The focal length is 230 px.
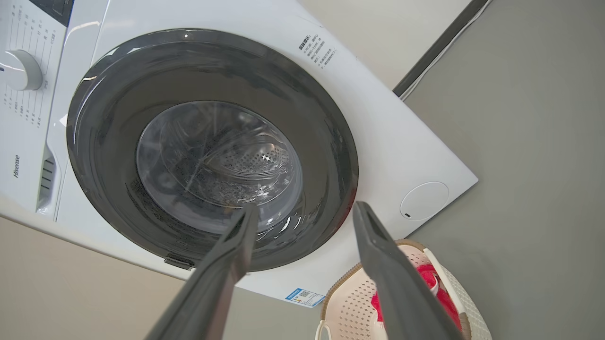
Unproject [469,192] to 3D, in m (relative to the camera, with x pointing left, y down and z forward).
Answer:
(-0.374, 0.051, 0.511)

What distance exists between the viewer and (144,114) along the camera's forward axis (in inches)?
13.72

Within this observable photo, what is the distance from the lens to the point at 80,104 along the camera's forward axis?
1.046 feet

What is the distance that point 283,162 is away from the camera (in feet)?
1.52

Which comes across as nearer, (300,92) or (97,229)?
(300,92)

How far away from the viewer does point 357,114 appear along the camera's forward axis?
37.5 centimetres

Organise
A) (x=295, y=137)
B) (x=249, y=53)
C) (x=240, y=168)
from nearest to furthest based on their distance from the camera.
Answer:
(x=249, y=53) < (x=295, y=137) < (x=240, y=168)

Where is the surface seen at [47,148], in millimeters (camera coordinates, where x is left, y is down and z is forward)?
(444, -38, 386)

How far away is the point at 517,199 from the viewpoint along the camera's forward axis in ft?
1.40

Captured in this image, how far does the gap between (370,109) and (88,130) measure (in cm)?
43.5

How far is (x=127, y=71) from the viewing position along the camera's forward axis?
0.30 m

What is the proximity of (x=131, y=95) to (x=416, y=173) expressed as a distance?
1.599ft

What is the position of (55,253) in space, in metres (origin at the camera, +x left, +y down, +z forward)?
(0.800, 0.271, 0.718)

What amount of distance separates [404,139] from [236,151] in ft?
1.02

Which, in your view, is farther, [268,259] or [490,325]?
[268,259]

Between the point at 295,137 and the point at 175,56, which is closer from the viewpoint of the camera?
the point at 175,56

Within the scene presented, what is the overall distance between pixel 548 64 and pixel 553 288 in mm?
455

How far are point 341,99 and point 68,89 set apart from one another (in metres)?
0.42

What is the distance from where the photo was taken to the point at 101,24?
29.9 centimetres

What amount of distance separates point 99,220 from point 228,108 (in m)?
0.37

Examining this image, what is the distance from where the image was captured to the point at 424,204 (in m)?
0.48

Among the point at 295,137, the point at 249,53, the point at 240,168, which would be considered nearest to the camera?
the point at 249,53

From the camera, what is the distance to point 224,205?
0.51 m
